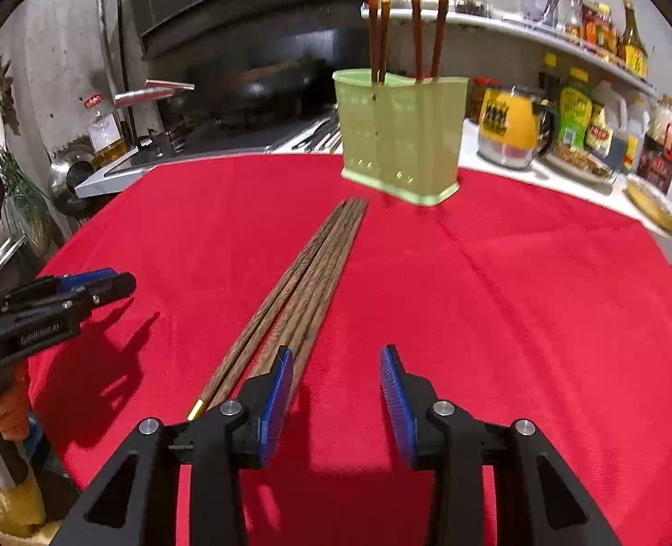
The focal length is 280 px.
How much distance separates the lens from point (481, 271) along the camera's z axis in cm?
20.7

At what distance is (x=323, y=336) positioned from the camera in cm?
17.8

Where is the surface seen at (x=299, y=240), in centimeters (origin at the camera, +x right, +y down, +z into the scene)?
(-3.3, -2.9, 25.4)

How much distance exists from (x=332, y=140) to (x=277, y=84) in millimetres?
198

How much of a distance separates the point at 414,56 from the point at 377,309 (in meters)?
0.742

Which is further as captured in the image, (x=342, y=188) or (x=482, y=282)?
(x=342, y=188)

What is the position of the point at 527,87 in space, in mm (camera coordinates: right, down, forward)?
(509, -505, 499)

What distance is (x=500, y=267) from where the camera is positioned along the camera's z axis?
0.686 ft

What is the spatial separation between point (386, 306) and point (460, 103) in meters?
0.219

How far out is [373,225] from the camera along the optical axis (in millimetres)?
263

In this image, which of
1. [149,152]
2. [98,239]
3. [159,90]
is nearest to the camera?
[98,239]

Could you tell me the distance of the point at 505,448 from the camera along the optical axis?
5.9 cm

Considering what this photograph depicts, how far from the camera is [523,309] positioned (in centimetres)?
17.6

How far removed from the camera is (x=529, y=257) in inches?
8.41

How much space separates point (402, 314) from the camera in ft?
0.606

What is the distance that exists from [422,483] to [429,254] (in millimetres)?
174

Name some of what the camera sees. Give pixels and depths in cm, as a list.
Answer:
- pale green plastic holder (401, 137): 25.3 cm
- red cloth (492, 301): 18.4 cm

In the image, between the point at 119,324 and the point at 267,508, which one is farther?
the point at 119,324
